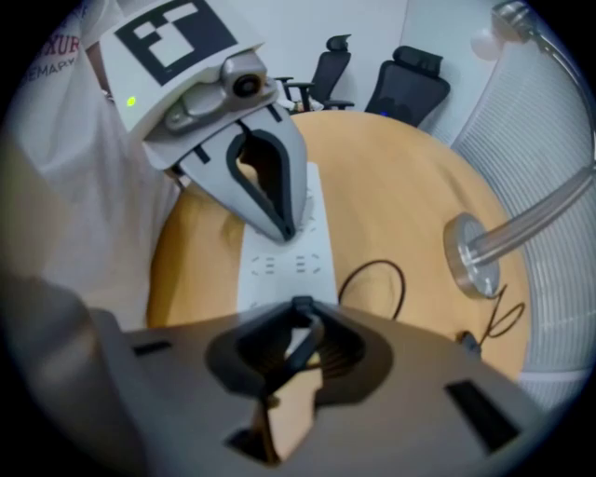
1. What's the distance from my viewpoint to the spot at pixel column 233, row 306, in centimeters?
14 cm.
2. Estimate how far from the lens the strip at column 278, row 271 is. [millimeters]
128 mm.
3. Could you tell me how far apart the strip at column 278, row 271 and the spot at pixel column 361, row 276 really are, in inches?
4 in.
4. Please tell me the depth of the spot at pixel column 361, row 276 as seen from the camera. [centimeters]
15 cm.
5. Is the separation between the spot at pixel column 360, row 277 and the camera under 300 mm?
Yes.
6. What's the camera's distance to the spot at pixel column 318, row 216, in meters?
0.15 m.
